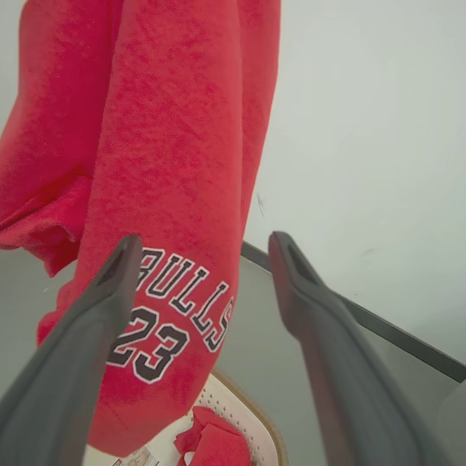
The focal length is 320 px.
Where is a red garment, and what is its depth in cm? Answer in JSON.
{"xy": [212, 439], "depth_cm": 42.4}
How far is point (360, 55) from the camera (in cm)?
51.9
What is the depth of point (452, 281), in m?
0.59
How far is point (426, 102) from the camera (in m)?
0.51
